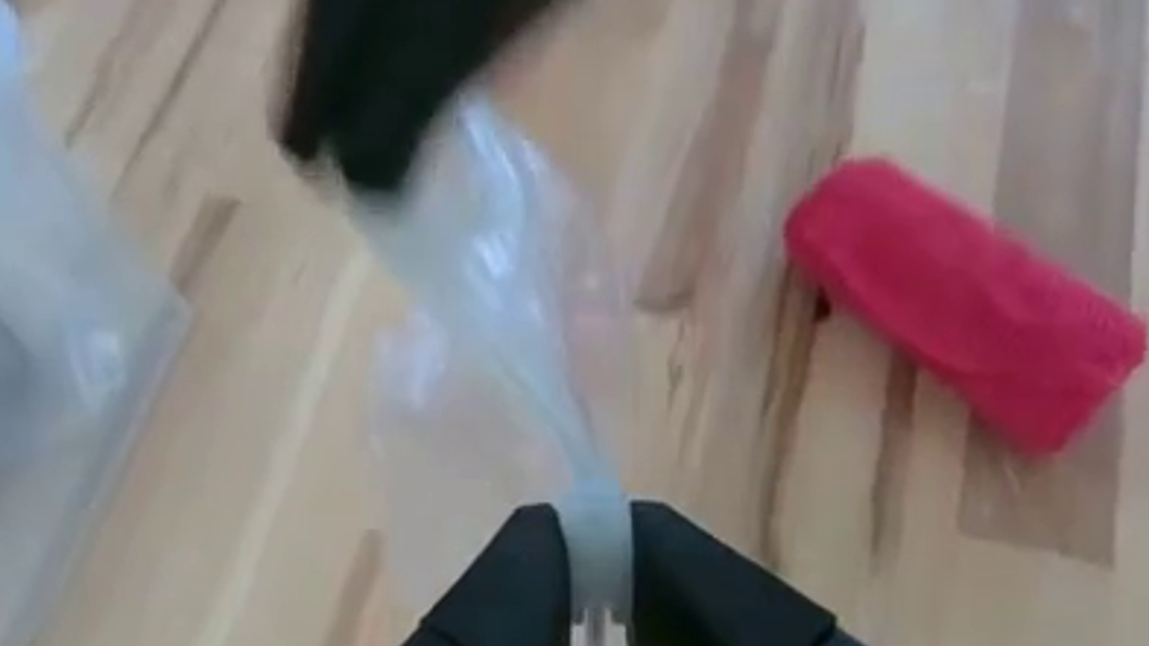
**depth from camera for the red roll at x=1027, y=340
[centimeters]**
It's roughly 27.7 centimeters from the lens.

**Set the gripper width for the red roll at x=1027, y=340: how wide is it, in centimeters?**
Approximately 4.5 centimeters.

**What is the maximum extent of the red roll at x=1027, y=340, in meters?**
0.106 meters.

